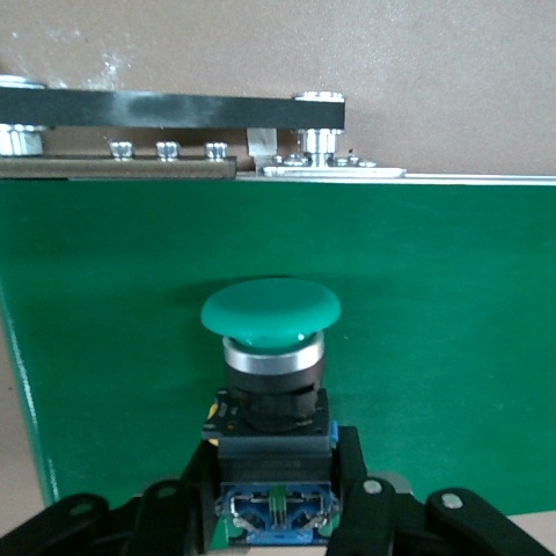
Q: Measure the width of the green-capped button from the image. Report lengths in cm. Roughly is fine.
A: 4 cm
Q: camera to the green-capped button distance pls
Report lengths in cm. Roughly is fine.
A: 12 cm
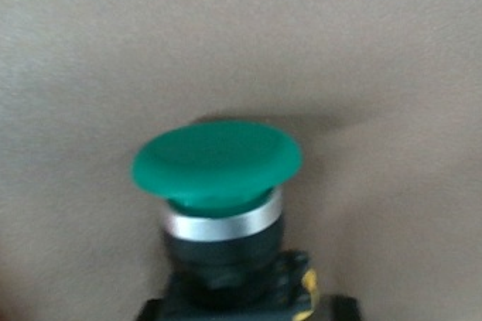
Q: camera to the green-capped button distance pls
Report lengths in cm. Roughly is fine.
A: 12 cm
